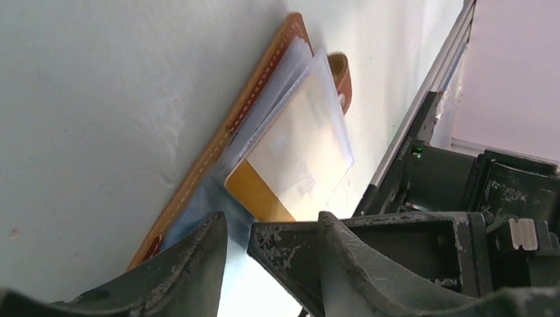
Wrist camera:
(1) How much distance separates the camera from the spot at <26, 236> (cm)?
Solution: around 9 cm
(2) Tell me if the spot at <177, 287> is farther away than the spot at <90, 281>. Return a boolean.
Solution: false
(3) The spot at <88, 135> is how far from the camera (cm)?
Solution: around 10 cm
